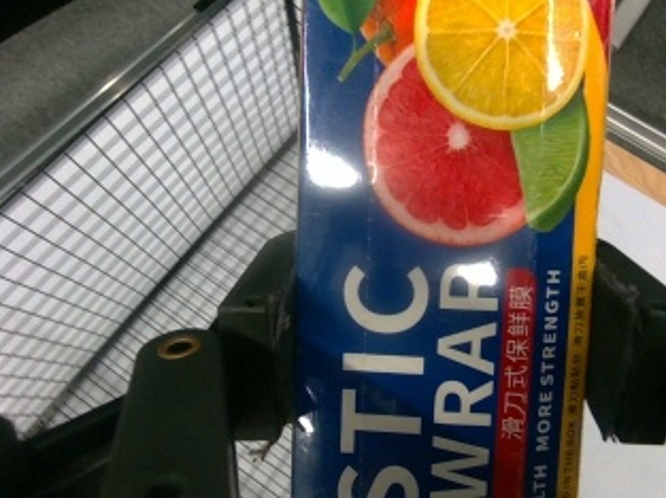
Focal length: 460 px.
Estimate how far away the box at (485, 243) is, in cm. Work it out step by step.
True size ≈ 4.6 cm
Edges: (298, 238), (594, 246)
Apparent size = sqrt((594 - 298)^2 + (246 - 238)^2) = 296 px
Distance = focal length * true size / apparent size = 460 * 4.6 / 296 = 7.1 cm
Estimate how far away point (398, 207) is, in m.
0.070
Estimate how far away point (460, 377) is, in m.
0.069
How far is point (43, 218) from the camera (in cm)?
23.2
